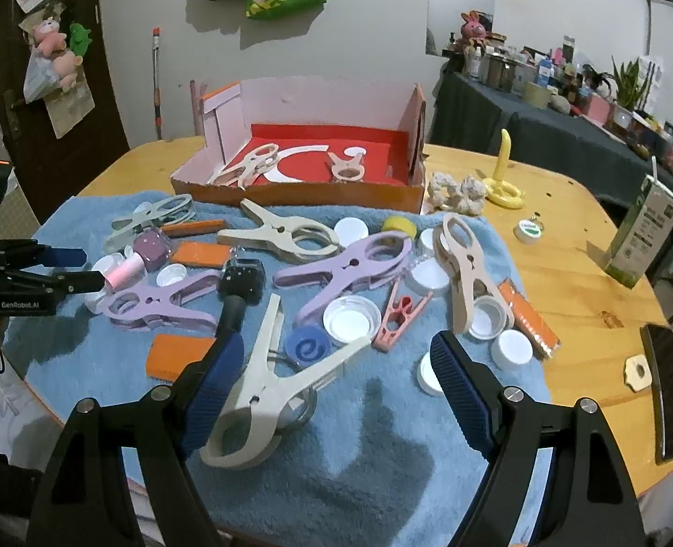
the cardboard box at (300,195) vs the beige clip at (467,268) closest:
the beige clip
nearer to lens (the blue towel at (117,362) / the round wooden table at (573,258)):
the blue towel
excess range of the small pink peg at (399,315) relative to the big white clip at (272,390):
2 in
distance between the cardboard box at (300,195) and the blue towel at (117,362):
9 in
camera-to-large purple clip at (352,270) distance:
9 in
